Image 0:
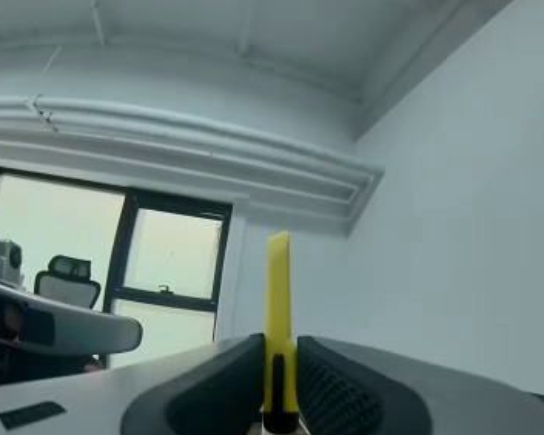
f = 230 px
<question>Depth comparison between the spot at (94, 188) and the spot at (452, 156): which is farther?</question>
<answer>The spot at (94, 188)</answer>
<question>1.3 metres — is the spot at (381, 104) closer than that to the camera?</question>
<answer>No</answer>
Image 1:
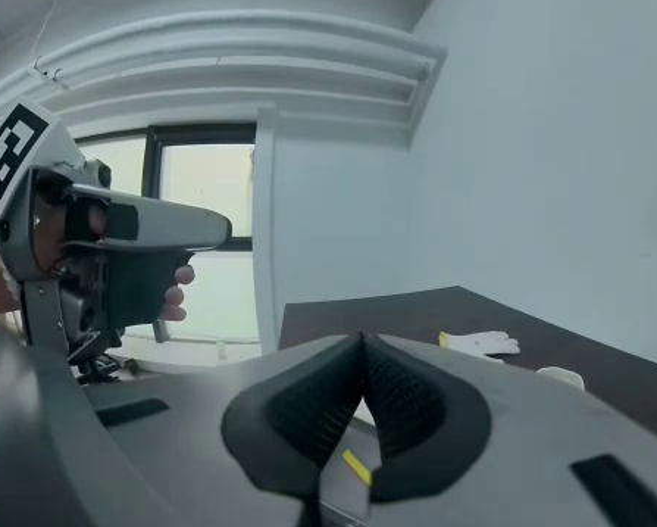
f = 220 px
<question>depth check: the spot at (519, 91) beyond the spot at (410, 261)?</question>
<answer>No</answer>
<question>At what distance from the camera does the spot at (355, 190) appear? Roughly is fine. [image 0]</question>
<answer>Around 2.2 metres</answer>
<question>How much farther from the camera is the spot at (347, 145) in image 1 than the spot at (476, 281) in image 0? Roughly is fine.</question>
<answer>0.5 metres</answer>
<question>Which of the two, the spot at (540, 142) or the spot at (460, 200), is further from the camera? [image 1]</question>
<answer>The spot at (460, 200)</answer>
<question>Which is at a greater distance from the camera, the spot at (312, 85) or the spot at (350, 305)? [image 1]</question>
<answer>The spot at (312, 85)</answer>
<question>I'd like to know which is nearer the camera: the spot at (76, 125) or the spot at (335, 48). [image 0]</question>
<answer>The spot at (76, 125)</answer>
